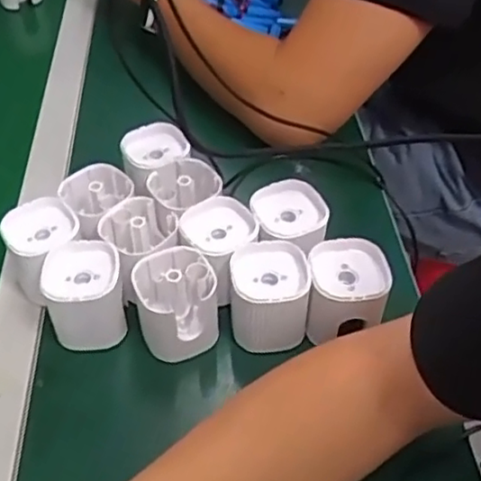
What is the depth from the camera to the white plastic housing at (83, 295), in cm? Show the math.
Edges: (83, 240), (83, 351)
Real size across the view ~ 8.2 cm
Size in pixels = 351 - 240 = 111 px
Focal length ~ 630 px
Distance = focal length * real size / size in pixels = 630 * 8.2 / 111 = 46.5 cm
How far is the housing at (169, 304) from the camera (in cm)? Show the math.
Edges: (175, 246), (174, 363)
Real size across the view ~ 8.5 cm
Size in pixels = sqrt((175 - 174)**2 + (363 - 246)**2) = 117 px
Distance = focal length * real size / size in pixels = 630 * 8.5 / 117 = 45.8 cm
